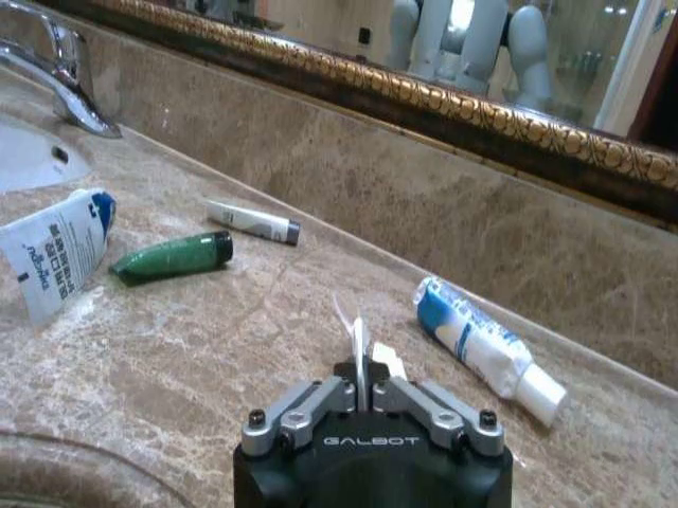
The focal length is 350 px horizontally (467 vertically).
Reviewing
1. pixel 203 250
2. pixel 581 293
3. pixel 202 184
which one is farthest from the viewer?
pixel 202 184

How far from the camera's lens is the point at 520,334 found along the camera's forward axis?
1.297 feet

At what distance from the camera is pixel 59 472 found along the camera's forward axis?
0.164m

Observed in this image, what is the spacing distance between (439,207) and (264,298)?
25.2 cm

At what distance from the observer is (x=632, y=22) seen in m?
1.295

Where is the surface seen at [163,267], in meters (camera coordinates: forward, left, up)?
(0.296, 0.154, -0.005)

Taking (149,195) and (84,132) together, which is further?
(84,132)

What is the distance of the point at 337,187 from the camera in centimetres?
50.4

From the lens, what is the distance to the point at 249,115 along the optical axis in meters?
0.549

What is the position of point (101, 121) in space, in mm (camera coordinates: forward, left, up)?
(588, 414, 179)

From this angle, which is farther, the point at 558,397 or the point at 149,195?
the point at 149,195

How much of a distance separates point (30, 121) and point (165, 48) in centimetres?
26.2

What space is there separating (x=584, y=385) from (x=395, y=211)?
0.260 meters

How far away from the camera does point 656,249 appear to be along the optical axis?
37.0 cm

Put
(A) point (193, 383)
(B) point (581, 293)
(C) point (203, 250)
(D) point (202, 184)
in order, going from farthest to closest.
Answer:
1. (D) point (202, 184)
2. (B) point (581, 293)
3. (C) point (203, 250)
4. (A) point (193, 383)

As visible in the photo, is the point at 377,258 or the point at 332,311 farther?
the point at 377,258

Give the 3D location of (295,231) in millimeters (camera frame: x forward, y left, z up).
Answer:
(425, 58, 27)

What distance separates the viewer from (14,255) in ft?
0.690

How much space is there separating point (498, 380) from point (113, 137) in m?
0.654

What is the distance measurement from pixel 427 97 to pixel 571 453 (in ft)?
1.061

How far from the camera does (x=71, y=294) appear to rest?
0.249 meters

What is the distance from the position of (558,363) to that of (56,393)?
1.402 feet

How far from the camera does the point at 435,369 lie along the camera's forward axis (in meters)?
0.303
